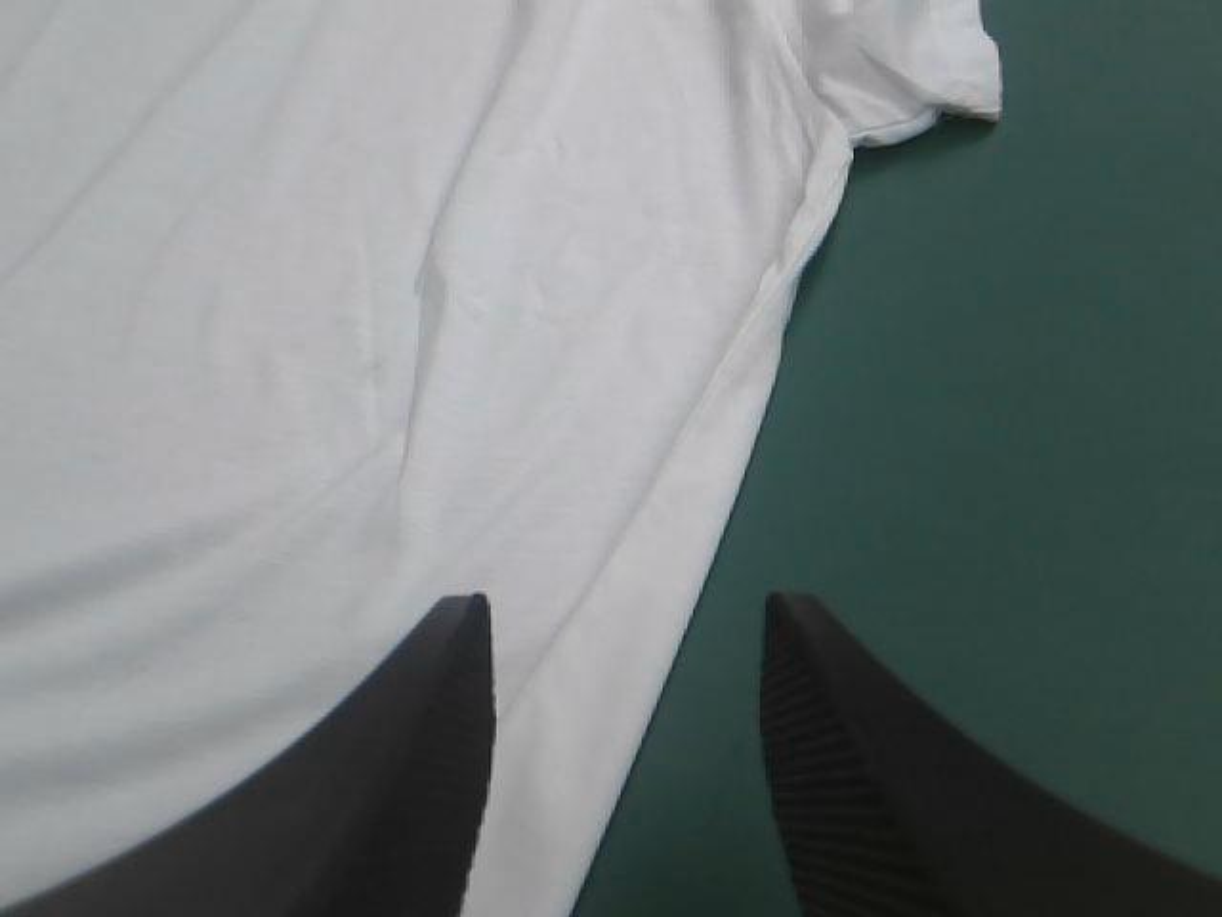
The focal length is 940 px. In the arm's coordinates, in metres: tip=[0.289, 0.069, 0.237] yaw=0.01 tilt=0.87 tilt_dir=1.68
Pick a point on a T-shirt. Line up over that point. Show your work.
T-shirt: pixel (287, 287)
Going straight down, the gripper lands at: (668, 804)
Offset right in the image: about -0.139 m
Offset up in the image: about 0.177 m
Image right, in the arm's axes = (cos(yaw), sin(yaw)) = (cos(0.01), sin(0.01)) = (1.000, 0.010)
Image up, in the arm's axes = (-sin(yaw), cos(yaw)) = (-0.010, 1.000)
Move = offset right * image right + offset up * image up = -0.139 * (1.000, 0.010) + 0.177 * (-0.010, 1.000) = (-0.141, 0.176) m
New position = tip + move = (0.289, 0.069) + (-0.141, 0.176) = (0.148, 0.245) m
Length of the move = sqrt((-0.141)^2 + 0.176^2) = 0.226 m
Lined up already (within 0.02 m)? 0.226 >= 0.02, so no
